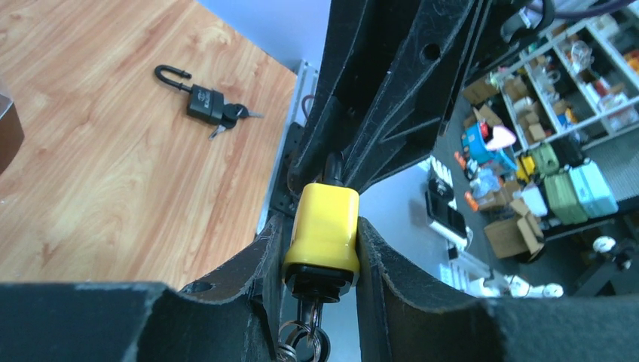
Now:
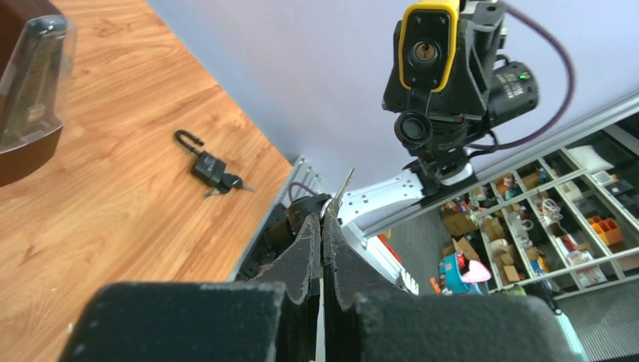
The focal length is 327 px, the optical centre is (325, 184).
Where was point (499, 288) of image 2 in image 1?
[525, 149]
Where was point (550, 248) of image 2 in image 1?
[579, 97]
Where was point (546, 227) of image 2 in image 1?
[575, 75]
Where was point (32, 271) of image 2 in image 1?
[58, 269]
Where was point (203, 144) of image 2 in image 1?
[190, 76]
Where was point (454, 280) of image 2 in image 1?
[479, 150]
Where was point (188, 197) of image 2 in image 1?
[192, 143]
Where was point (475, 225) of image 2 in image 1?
[496, 89]
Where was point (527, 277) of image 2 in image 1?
[554, 132]
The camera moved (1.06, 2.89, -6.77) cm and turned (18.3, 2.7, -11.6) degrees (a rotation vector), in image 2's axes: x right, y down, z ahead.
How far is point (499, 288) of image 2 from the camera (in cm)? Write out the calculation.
In image 1: (525, 149)
Lens distortion: small
Without the rotation = (525, 149) rotated by (-18.3, -2.7, 11.6) degrees = (504, 294)
Shift in y = 294 - 288 = 6 px, too small to triangulate
Estimated depth: about 388.4 cm
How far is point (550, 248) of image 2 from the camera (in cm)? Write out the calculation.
In image 1: (579, 97)
Lens distortion: small
Without the rotation = (579, 97) rotated by (-18.3, -2.7, 11.6) degrees = (555, 253)
Shift in x = 555 - 550 = 5 px, too small to triangulate
Estimated depth: about 399.3 cm
